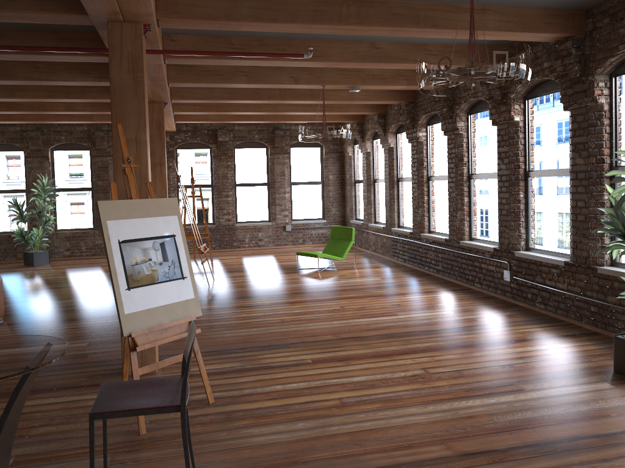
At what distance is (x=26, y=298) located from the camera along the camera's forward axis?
330 inches

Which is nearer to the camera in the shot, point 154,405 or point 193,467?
point 154,405

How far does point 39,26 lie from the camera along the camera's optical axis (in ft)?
18.7

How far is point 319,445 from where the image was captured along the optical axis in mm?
3389

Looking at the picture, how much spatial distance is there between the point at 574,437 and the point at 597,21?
4.17 metres

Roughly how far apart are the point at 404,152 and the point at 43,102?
22.8 feet

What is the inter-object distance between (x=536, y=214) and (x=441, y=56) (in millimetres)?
3968

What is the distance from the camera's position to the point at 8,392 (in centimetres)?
445

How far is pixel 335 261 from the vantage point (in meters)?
11.6

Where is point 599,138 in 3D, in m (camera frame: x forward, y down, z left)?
(5.67, -0.74, -3.01)

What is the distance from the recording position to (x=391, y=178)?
1142cm

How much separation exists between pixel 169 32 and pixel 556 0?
13.4ft

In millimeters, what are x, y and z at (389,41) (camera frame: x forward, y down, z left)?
(6685, -2080, -955)

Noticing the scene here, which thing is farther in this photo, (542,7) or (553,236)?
(553,236)

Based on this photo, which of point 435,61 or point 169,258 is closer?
point 435,61

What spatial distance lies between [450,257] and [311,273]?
2563 millimetres

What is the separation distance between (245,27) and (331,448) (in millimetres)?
3689

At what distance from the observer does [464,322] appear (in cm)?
623

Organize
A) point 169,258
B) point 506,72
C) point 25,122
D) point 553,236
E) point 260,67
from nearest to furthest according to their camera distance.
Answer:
point 506,72
point 169,258
point 553,236
point 260,67
point 25,122

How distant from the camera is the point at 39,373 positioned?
4.90m

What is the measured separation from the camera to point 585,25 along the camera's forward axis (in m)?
5.67

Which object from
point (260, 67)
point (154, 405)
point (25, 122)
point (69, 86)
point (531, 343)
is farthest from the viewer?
point (25, 122)

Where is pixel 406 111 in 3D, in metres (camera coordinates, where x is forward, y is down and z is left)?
(9.94, -1.79, -1.73)
